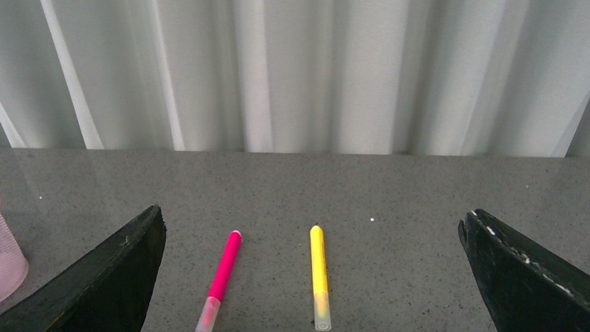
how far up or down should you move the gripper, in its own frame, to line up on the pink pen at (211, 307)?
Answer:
Down by 26.0 cm.
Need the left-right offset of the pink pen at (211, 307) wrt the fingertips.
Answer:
Left by 7.7 cm.
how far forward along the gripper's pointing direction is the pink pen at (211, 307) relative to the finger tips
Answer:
14.9 cm.
